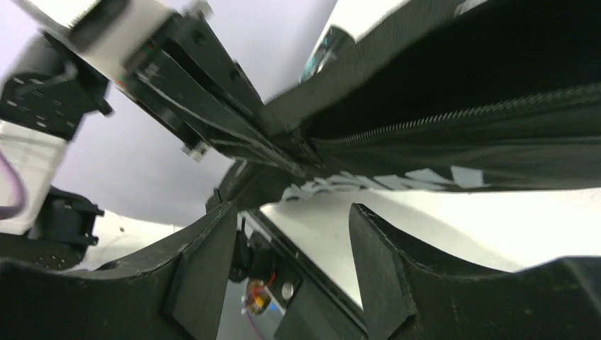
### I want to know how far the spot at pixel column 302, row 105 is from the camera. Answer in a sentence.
Judging by eye, the spot at pixel column 302, row 105 is 158 mm from the camera.

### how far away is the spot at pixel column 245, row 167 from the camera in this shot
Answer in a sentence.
Judging by eye, the spot at pixel column 245, row 167 is 324 mm from the camera.

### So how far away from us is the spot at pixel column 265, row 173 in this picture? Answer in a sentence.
The spot at pixel column 265, row 173 lies at roughly 317 mm from the camera.

